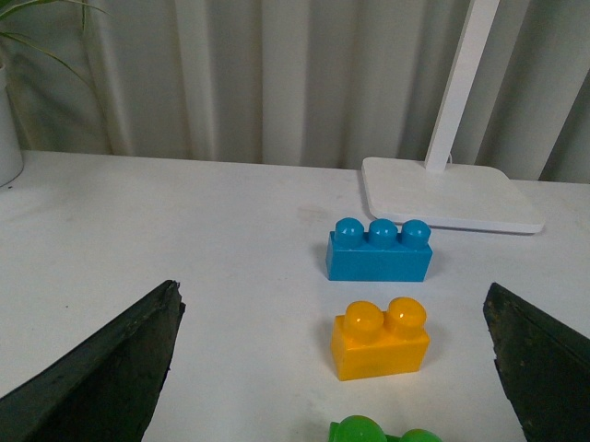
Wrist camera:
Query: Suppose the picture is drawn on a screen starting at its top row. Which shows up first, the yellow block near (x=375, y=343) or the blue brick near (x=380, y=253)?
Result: The blue brick
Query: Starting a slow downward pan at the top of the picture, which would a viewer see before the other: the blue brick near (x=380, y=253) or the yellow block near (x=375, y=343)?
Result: The blue brick
